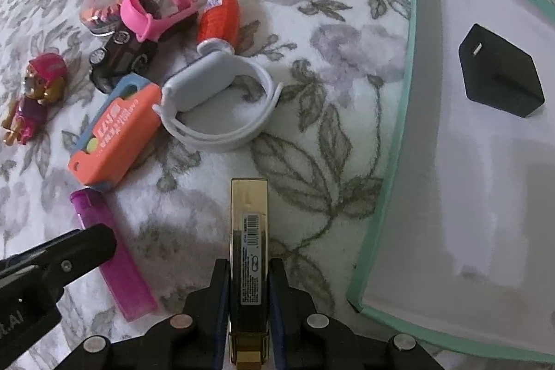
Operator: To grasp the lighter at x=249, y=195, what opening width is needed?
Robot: 1.4 centimetres.
